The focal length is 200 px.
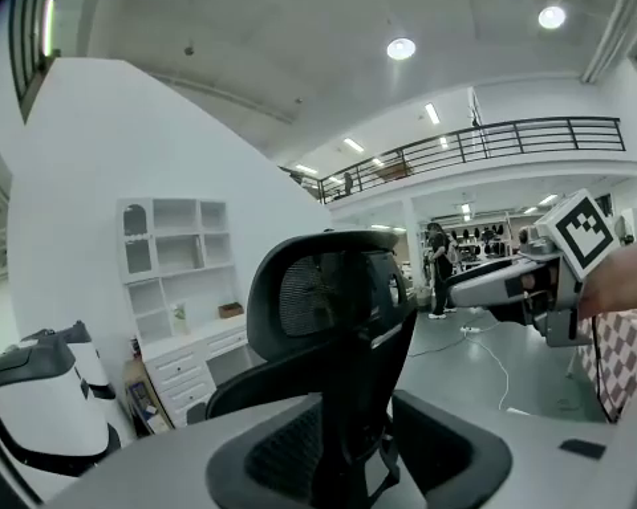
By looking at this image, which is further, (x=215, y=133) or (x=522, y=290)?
(x=215, y=133)

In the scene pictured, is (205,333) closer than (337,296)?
No

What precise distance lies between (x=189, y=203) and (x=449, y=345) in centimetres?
311.2

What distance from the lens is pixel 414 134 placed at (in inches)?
235.07

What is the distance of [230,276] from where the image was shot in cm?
209.2

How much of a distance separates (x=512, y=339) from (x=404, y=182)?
13.275ft

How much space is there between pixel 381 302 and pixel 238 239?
208.7cm

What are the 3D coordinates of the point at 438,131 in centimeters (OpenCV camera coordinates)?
(381.3, -432.1, 563.7)

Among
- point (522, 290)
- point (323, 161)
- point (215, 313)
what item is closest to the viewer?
point (522, 290)

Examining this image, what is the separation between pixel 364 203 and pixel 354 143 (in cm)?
310.1

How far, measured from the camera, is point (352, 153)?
23.526 ft

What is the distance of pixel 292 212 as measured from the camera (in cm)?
294.2

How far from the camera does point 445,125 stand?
5.435m

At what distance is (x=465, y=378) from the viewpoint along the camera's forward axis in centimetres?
121.2

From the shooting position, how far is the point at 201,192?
1.891 metres

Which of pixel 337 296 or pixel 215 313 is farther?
pixel 215 313

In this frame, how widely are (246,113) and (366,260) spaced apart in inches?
299.54

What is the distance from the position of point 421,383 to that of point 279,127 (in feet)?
26.414

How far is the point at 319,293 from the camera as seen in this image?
28.3cm

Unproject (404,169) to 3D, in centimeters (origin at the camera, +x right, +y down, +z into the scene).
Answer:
(205.5, -221.0, 463.4)

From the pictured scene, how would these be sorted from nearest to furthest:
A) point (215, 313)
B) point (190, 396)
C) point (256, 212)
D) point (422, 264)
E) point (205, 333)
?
point (190, 396), point (205, 333), point (215, 313), point (256, 212), point (422, 264)

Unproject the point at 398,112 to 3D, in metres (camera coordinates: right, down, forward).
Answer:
(2.335, -4.643, 5.523)

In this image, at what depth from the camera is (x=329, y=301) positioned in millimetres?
285
